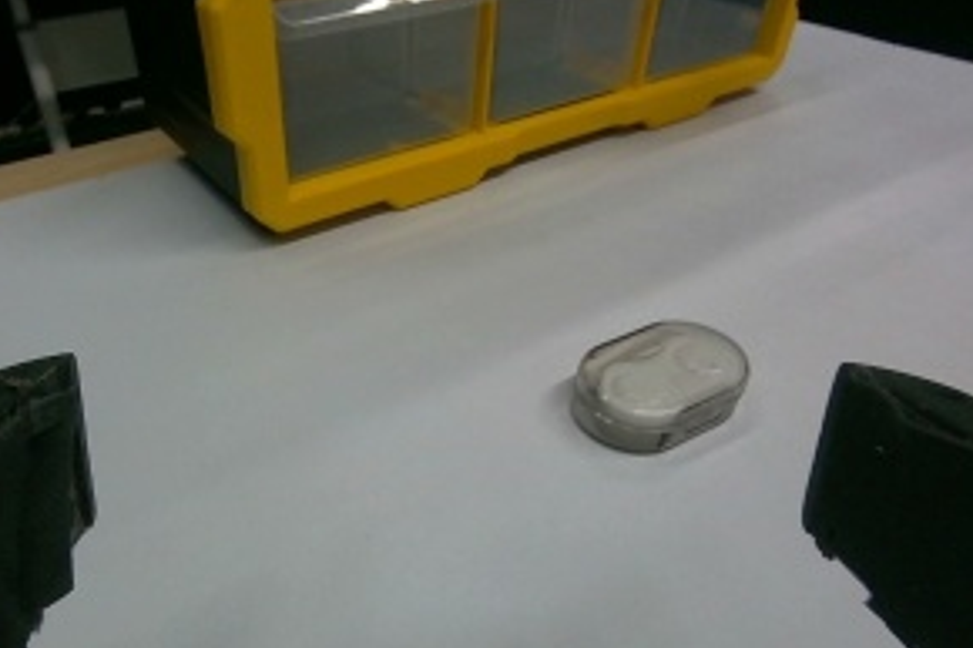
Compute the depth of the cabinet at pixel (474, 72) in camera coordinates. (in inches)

14.5 inches

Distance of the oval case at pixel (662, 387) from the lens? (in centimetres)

24.4 centimetres

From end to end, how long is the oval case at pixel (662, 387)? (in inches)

2.5 inches

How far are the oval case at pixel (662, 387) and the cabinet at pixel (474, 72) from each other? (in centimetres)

20.4 centimetres

